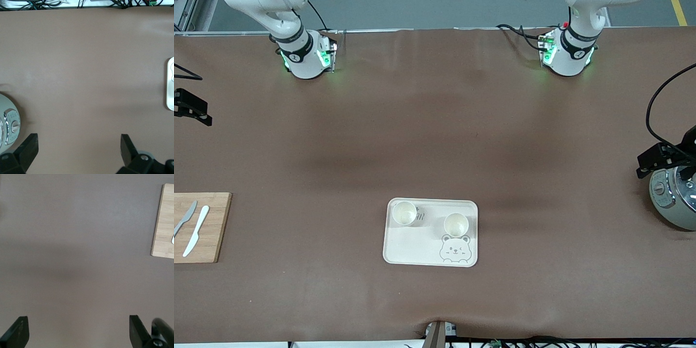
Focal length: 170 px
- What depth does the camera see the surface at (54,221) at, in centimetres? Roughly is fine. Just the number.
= 59
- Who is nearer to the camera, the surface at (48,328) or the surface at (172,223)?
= surface at (172,223)
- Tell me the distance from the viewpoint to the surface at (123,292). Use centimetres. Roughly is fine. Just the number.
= 63
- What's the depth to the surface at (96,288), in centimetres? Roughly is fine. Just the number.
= 63
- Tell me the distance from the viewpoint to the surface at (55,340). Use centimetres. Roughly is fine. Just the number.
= 68
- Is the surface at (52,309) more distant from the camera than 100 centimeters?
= no
